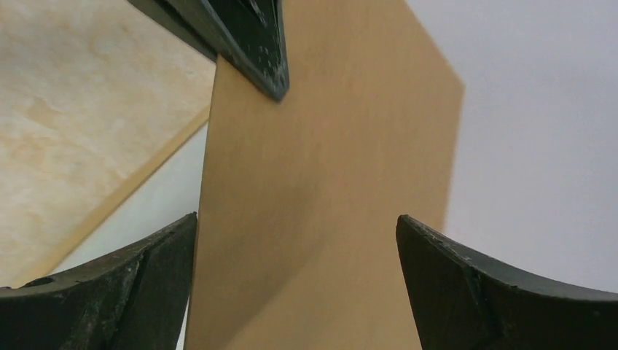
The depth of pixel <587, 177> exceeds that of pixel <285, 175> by thirty-two centimetres.
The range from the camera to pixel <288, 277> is eighteen centimetres.
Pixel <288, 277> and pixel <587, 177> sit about fifty-six centimetres from each other.
